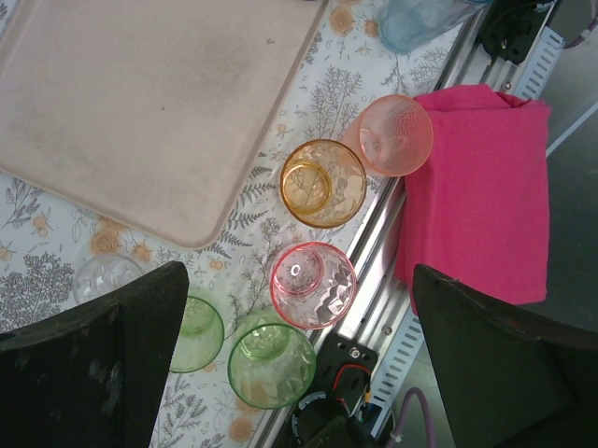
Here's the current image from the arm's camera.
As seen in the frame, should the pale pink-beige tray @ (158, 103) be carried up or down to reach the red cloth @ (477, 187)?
Down
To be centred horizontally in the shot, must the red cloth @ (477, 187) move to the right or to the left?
Left
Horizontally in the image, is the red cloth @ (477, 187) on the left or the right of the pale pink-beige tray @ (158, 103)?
Right
